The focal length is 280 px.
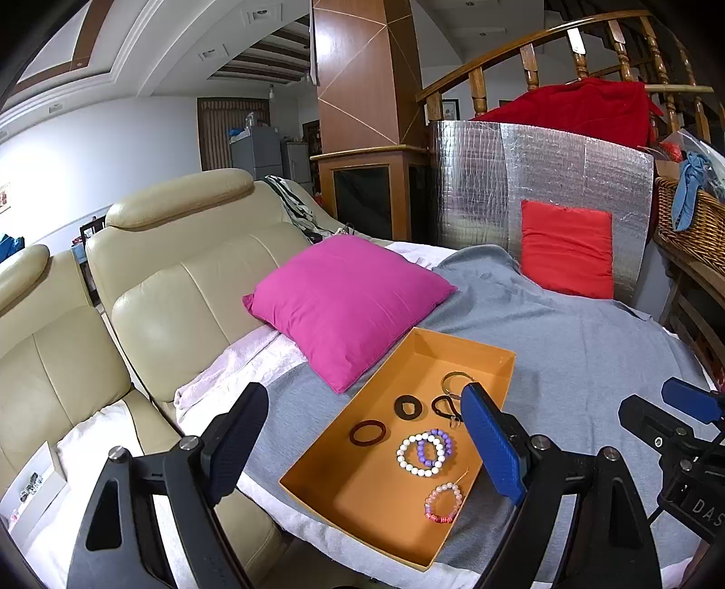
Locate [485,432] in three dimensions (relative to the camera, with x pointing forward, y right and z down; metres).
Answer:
(0.088, 0.045, 0.044)

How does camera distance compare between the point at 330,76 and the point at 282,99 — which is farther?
the point at 282,99

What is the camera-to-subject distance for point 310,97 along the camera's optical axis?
4249 millimetres

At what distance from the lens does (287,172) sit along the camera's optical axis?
14.497ft

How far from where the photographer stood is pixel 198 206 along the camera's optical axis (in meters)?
0.68

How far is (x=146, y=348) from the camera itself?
0.49m

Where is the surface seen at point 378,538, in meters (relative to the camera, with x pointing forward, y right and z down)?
(0.248, 0.019, 0.268)

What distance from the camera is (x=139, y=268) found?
1.763 feet

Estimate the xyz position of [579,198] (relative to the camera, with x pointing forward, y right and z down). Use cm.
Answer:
(79.4, 87.3, -45.3)

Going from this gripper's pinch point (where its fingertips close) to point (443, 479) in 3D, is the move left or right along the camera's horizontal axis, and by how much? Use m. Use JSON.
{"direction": "right", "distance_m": 0.106}

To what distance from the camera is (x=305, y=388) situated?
1.590 feet

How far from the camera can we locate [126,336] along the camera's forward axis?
1.555ft

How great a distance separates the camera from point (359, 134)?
968 mm

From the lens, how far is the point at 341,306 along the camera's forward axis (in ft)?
1.72

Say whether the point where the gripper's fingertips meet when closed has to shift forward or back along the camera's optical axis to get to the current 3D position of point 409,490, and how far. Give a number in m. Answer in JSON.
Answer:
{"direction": "forward", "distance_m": 0.169}

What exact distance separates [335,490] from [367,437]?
0.10 meters

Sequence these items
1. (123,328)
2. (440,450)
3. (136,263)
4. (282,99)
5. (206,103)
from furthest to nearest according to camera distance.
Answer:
(282,99) → (206,103) → (136,263) → (123,328) → (440,450)

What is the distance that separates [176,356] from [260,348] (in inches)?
8.09

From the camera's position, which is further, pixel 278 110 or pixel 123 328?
pixel 278 110

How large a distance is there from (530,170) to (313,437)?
1.17 metres

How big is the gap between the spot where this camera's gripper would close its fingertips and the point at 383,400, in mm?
333

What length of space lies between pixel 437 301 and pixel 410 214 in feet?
1.88

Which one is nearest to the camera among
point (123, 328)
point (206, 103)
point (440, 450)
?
point (440, 450)

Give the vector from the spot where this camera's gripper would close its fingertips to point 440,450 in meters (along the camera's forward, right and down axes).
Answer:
(0.197, 0.104, 0.149)

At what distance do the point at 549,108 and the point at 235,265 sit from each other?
1.26m

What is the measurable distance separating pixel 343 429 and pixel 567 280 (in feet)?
2.92

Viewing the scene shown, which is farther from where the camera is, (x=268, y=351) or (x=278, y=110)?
(x=278, y=110)
